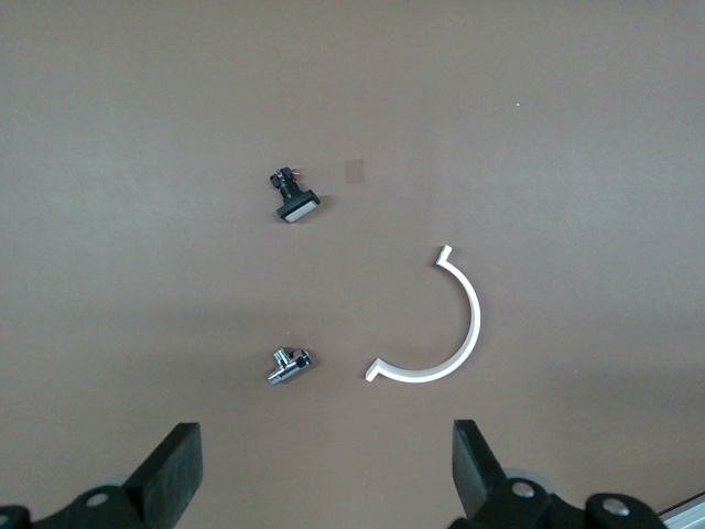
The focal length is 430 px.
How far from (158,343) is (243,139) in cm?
29.5

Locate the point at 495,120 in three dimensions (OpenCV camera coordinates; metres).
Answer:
(0.171, -0.182, 0.521)

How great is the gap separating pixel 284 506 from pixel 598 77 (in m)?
0.675

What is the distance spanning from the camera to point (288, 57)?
53.7cm

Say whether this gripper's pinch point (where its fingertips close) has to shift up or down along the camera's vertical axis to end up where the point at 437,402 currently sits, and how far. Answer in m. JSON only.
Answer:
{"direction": "down", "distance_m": 0.109}

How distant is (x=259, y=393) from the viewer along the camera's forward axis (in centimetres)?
56.5

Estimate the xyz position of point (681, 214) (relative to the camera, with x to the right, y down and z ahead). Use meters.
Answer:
(0.392, -0.066, 0.509)

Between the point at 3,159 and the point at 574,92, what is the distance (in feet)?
2.455

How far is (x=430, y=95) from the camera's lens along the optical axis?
0.526 m

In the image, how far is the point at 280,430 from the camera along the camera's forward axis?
566 millimetres

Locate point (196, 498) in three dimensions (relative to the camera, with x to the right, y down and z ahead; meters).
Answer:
(-0.219, 0.315, 0.581)

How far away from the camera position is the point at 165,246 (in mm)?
564

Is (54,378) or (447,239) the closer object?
(447,239)

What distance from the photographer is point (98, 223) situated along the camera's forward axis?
57.0 cm

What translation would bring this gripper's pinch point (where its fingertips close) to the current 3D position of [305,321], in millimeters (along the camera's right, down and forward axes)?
(-55, 5, 390)

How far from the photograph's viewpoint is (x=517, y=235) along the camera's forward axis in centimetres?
52.7

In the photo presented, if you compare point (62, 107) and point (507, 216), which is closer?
point (507, 216)

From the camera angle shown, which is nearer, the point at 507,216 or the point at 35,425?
the point at 507,216

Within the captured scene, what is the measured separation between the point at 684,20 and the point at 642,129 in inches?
5.11

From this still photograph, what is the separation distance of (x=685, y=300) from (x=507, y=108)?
0.319 meters

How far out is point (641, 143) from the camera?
0.509m

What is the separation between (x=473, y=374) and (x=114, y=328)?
1.581 ft

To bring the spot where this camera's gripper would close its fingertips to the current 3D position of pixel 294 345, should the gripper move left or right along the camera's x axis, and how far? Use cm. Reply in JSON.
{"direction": "left", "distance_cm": 7.0}

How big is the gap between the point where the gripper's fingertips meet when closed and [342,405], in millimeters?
409

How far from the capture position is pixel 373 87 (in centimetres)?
53.1
